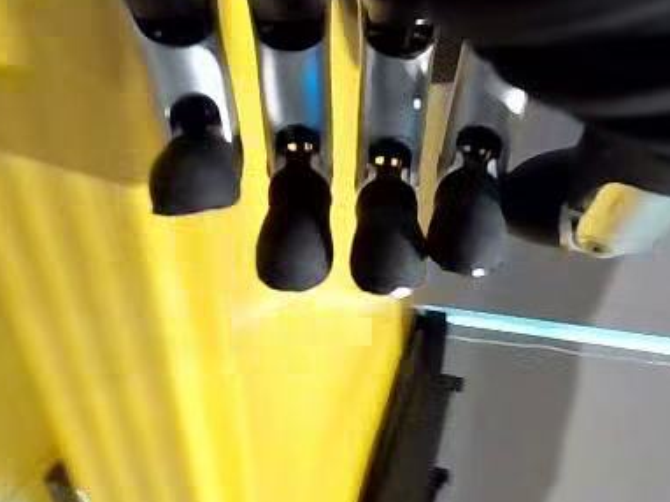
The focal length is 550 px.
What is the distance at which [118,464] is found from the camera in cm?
15.9

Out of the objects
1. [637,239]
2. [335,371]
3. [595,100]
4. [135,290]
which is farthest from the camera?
[335,371]

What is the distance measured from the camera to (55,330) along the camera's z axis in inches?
5.60

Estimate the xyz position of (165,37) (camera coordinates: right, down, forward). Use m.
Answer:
(-0.027, -0.034, 0.090)

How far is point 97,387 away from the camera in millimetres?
147

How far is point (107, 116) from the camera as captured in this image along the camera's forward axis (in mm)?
109

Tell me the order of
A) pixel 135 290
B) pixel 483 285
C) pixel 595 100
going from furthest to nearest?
pixel 483 285 → pixel 135 290 → pixel 595 100

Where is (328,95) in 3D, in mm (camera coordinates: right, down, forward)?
(-1, -32, 114)

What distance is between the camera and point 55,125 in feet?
0.373

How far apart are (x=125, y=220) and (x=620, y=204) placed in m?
0.095

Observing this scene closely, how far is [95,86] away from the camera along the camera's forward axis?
4.22 inches

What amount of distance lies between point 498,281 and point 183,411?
2.609 feet

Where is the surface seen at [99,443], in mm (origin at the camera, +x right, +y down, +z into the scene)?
(-67, 55, 158)

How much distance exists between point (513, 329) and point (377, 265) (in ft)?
2.838

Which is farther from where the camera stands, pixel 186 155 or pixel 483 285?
pixel 483 285

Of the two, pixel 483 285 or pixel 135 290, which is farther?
pixel 483 285

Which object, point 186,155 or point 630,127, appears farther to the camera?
point 186,155

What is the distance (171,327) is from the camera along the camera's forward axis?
13.0cm

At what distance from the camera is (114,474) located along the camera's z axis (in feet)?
0.529

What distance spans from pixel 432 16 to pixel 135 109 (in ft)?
0.214

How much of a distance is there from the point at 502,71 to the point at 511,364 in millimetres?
959

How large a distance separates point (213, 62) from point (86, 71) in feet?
0.090

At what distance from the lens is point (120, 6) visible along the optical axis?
0.321 feet
